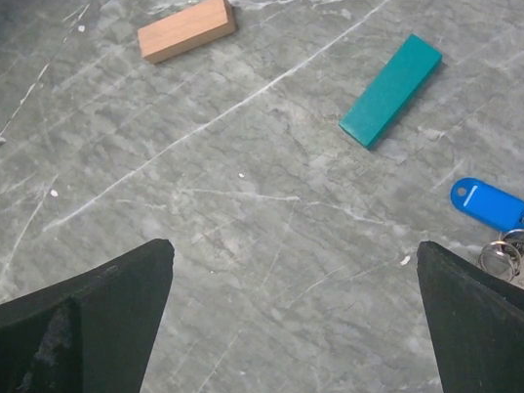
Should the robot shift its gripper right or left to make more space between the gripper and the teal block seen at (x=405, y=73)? left
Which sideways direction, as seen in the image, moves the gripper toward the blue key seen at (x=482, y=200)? right
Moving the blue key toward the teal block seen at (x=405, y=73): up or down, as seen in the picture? up
